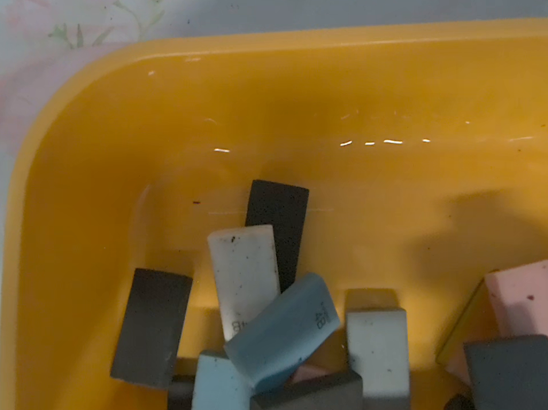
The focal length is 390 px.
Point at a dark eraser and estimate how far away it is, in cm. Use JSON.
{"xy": [145, 356], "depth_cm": 15.7}
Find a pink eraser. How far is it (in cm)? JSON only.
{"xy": [532, 297], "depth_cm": 13.6}
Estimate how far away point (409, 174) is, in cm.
16.9
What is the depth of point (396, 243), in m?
0.17
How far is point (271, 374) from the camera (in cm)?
14.0
